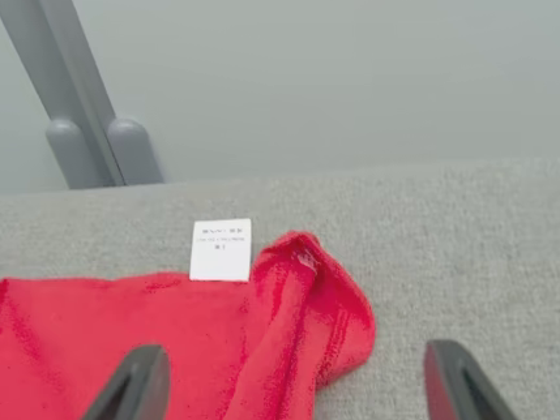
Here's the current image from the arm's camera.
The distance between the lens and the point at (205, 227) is 12 inches.
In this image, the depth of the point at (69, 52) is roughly 25 inches.
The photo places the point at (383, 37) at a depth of 23 inches.
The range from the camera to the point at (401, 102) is 25 inches.
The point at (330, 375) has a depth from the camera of 9 inches.
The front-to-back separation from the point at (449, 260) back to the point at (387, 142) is 15 inches.
